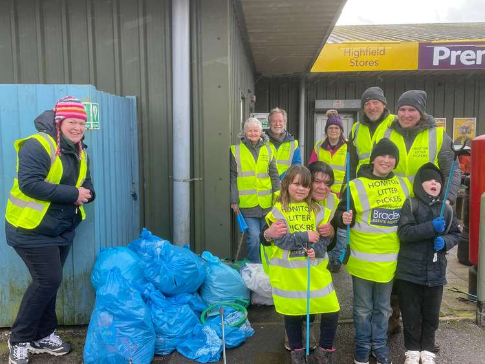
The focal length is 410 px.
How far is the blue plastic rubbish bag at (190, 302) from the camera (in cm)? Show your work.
Opposite edges: (167, 296), (201, 313)
Physical size: about 32.0 cm
Apparent size = sqrt((201 - 167)^2 + (313 - 296)^2) = 38 px
Depth = focal length * physical size / apparent size = 410 * 32.0 / 38 = 345.3 cm
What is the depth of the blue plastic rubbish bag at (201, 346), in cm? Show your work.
Opposite edges: (176, 347), (222, 347)
Physical size: about 34.6 cm
Apparent size = 222 - 176 = 46 px
Depth = focal length * physical size / apparent size = 410 * 34.6 / 46 = 308.4 cm
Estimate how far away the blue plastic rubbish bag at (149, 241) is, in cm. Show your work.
Opposite edges: (128, 246), (169, 242)
Physical size: about 37.2 cm
Apparent size = sqrt((169 - 128)^2 + (246 - 242)^2) = 41 px
Depth = focal length * physical size / apparent size = 410 * 37.2 / 41 = 372.0 cm
